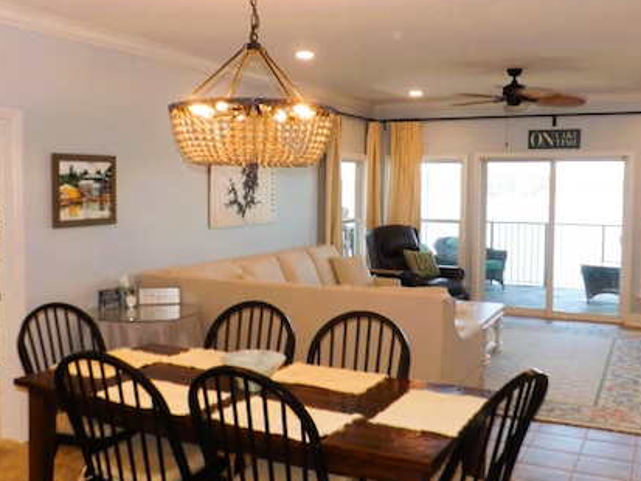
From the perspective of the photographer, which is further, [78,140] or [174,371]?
[78,140]

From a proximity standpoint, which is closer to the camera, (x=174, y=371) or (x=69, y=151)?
(x=174, y=371)

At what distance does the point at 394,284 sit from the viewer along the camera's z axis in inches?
287

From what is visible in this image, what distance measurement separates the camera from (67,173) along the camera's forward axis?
4466 millimetres

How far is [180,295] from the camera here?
16.1 ft

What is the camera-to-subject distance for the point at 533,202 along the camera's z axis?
847 cm

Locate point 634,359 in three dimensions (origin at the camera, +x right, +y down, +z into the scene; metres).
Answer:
(2.74, 1.04, 6.35)

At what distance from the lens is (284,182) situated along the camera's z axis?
23.0ft

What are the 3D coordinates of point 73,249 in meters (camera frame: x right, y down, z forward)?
(-1.56, 0.05, 4.57)

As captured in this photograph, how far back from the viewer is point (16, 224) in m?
4.17

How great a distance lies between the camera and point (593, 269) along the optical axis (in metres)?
8.22

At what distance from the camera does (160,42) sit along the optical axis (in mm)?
4970

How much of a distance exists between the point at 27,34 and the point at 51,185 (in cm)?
89

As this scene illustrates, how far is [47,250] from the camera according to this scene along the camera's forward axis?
438 cm

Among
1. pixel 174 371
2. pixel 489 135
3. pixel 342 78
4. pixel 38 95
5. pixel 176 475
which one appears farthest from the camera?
pixel 489 135

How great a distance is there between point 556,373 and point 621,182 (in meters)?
3.05

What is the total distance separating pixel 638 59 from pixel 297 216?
3383 mm

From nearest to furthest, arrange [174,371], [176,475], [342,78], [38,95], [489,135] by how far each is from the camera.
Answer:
[176,475] → [174,371] → [38,95] → [342,78] → [489,135]

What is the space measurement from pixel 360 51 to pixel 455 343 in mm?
2288

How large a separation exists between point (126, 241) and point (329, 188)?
3.07 metres

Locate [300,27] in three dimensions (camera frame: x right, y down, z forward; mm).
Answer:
(-126, -1338, 4511)

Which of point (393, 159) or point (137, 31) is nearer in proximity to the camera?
point (137, 31)

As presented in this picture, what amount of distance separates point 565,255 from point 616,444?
14.3 ft
